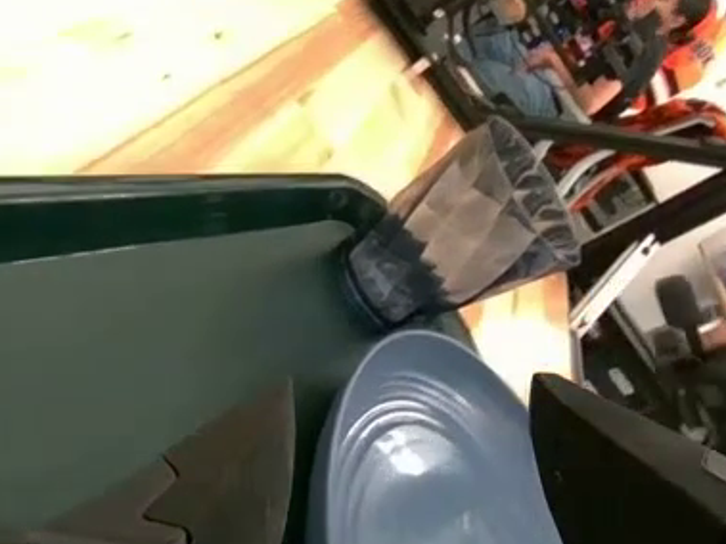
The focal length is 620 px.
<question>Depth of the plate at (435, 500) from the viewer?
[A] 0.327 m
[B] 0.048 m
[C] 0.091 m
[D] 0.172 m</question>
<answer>A</answer>
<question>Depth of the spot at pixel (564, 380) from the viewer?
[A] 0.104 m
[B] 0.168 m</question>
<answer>A</answer>
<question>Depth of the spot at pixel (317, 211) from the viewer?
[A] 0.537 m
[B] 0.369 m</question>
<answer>B</answer>
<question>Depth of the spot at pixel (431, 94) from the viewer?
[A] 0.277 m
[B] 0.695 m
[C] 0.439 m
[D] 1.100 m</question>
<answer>B</answer>
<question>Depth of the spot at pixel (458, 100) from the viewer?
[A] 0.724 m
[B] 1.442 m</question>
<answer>A</answer>
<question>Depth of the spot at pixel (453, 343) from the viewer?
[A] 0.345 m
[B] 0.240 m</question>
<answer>A</answer>
